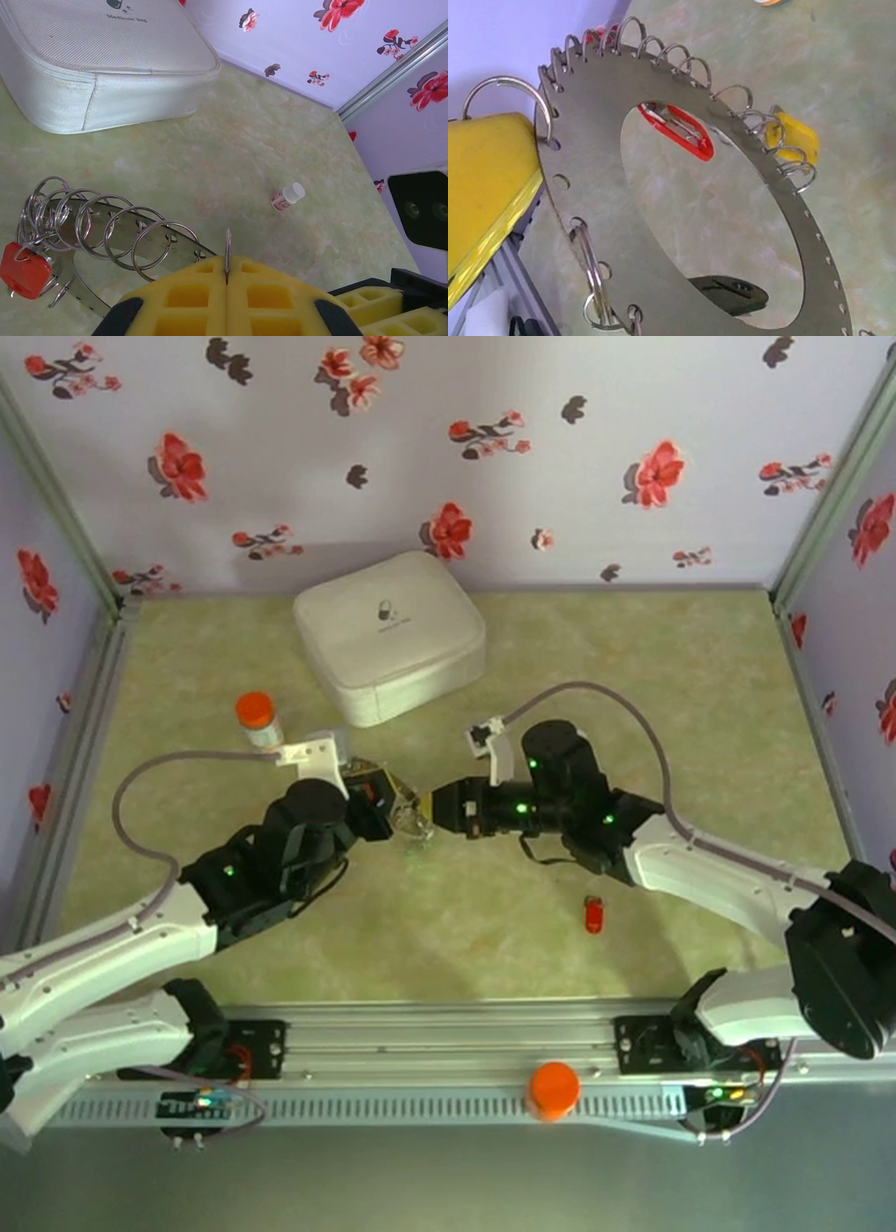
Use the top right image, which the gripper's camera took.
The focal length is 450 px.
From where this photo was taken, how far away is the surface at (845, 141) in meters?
0.287 m
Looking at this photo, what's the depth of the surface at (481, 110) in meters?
0.617 m
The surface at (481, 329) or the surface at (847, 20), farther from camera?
the surface at (481, 329)
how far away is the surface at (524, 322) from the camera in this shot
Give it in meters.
0.504 m
